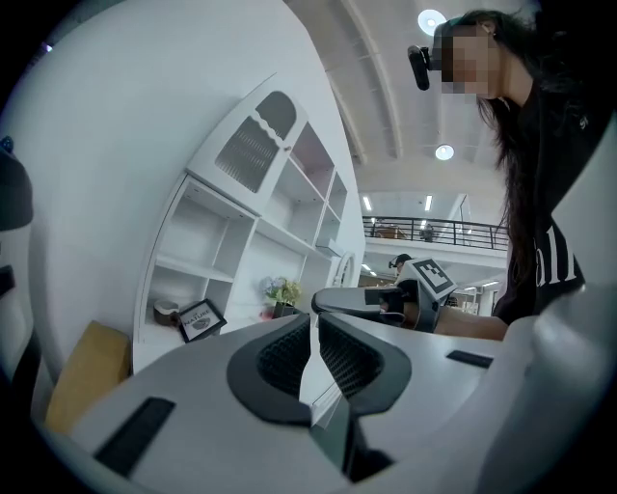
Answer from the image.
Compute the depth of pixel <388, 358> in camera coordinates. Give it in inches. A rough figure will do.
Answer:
2 inches
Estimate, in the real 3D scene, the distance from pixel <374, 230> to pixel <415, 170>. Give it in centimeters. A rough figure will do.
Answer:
297 centimeters
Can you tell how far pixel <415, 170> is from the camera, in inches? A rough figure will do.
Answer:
180 inches
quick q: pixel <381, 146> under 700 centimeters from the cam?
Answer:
yes
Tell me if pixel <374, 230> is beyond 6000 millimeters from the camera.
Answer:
no
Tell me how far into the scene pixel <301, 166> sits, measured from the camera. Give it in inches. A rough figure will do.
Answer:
41 inches
